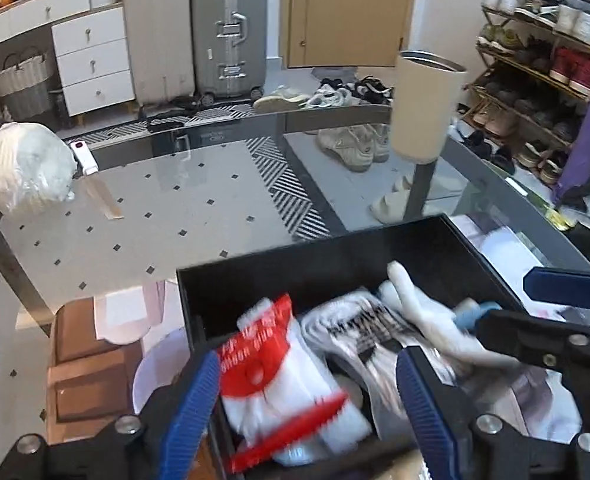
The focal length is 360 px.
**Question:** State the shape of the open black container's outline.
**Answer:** Rectangular

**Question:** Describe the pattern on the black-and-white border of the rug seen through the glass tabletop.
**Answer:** Geometric zigzag lines

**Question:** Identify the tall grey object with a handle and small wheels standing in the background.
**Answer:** It is an upright suitcase.

**Question:** Next: the red-and-white bag located at (283, 385) or the black box located at (312, 256), which is closer to the camera? Reply in plain English.
**Answer:** The red-and-white bag is closer to the camera.

